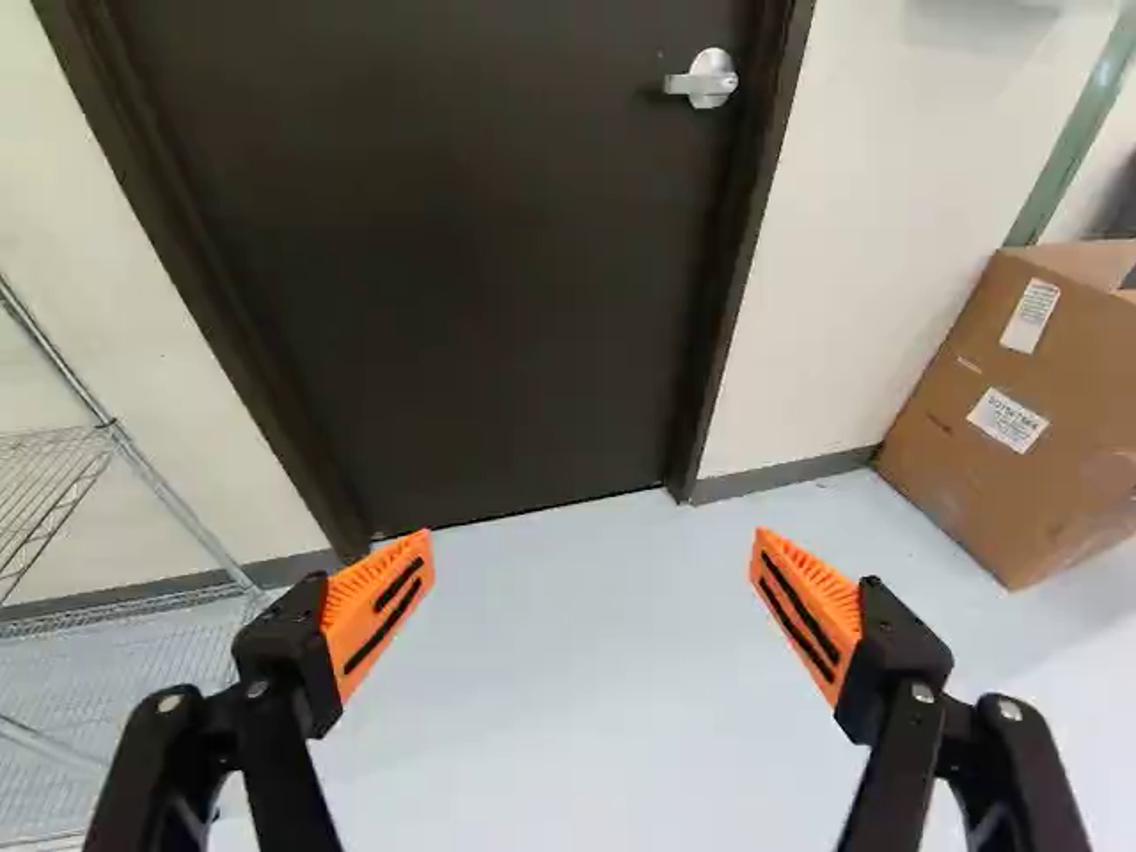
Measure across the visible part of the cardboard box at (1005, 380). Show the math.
True size ≈ 79.8 cm
Endpoints: (1005, 249), (1005, 584)
Apparent size = 584 - 249 = 335 px
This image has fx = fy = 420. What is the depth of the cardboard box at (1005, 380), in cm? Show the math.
Depth = focal length · true size / apparent size = 420 · 79.8 / 335 = 100.0 cm
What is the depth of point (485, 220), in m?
0.756
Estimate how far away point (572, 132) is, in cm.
70.1
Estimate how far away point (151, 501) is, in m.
0.834
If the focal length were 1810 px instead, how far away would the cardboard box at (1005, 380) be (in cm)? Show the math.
Depth = focal length · true size / apparent size = 1810 · 79.8 / 335 = 431.2 cm
